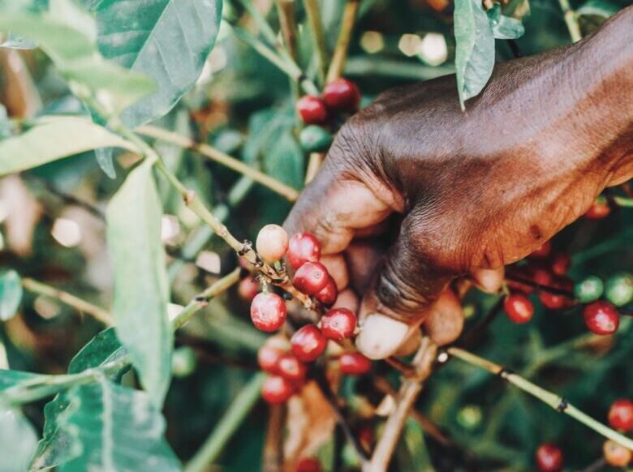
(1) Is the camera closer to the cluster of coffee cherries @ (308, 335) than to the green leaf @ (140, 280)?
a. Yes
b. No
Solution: b.
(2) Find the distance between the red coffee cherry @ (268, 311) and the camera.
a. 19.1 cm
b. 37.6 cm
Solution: b.
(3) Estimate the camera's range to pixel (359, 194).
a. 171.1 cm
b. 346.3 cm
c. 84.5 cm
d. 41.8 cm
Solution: d.
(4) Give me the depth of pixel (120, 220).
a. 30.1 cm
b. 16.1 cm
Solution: a.
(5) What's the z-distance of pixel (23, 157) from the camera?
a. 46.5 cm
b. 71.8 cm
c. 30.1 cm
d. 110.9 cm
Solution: c.
